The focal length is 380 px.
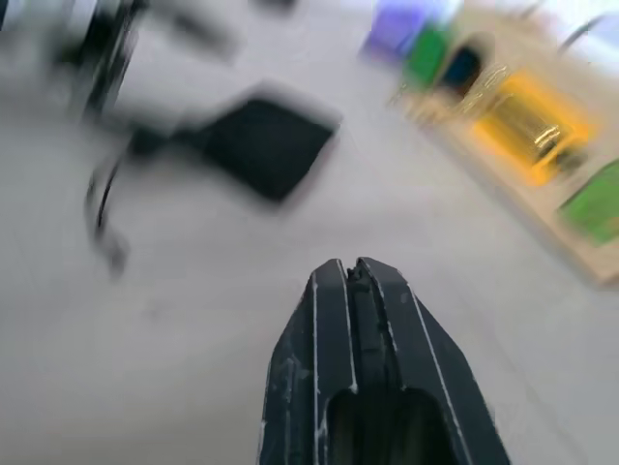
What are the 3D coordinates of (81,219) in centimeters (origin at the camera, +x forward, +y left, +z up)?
(21.7, 12.7, 0.7)

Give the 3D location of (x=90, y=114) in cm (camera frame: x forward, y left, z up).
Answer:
(24.5, 13.8, 7.6)

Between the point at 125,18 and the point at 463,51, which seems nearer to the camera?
the point at 125,18

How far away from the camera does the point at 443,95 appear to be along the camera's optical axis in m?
0.474

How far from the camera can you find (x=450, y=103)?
0.470 metres

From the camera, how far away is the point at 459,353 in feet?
0.214

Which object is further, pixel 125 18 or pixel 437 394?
pixel 125 18

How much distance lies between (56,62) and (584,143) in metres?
0.442

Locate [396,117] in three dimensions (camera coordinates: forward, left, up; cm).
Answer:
(48.7, -11.7, 14.6)

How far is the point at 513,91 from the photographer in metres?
0.411

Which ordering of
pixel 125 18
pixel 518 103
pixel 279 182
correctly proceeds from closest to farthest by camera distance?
pixel 125 18 → pixel 279 182 → pixel 518 103

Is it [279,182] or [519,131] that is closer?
[279,182]

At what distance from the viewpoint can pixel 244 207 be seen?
276mm

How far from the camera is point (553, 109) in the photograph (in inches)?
15.15

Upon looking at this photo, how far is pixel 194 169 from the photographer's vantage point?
27.7 centimetres

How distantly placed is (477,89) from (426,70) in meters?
0.074

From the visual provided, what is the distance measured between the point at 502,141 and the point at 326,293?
43.2 cm

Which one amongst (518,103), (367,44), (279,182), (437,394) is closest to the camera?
(437,394)

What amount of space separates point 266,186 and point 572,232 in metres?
0.323

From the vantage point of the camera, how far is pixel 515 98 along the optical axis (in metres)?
0.410

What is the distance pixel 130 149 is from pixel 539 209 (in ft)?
1.324

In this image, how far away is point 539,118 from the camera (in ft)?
1.300
